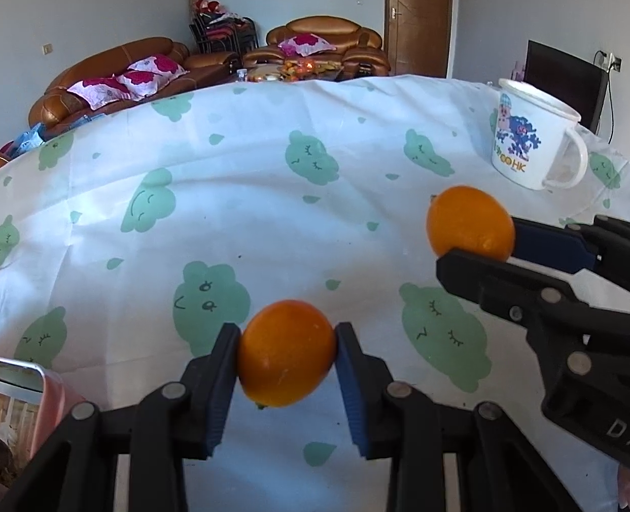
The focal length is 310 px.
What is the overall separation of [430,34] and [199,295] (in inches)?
173.17

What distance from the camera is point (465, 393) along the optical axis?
5.06 inches

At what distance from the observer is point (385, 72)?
270.8cm

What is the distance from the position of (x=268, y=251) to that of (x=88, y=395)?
0.138 m

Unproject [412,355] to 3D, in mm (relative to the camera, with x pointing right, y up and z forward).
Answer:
(49, -50, 145)

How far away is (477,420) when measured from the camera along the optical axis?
65 mm

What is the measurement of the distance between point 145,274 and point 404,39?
4314 millimetres

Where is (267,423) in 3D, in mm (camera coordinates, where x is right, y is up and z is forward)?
(-19, -72, 119)

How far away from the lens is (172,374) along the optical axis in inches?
5.19

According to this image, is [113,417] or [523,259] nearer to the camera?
[113,417]

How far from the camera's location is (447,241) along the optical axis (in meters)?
0.113

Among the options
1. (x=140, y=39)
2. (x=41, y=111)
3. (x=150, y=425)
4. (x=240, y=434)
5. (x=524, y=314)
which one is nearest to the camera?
(x=150, y=425)

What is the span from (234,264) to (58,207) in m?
0.189

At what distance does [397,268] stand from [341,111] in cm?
18.1

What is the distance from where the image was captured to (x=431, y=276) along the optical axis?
0.593 feet

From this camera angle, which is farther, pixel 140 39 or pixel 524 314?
pixel 140 39

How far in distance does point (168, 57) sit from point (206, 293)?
3261mm

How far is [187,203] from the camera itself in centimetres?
22.5

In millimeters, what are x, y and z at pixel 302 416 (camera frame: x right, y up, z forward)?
(-4, -70, 122)

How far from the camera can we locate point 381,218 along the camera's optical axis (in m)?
0.215

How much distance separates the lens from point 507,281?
0.089m

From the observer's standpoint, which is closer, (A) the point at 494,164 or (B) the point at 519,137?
(B) the point at 519,137

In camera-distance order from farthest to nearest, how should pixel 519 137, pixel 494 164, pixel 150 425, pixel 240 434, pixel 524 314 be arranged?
pixel 494 164
pixel 519 137
pixel 240 434
pixel 524 314
pixel 150 425
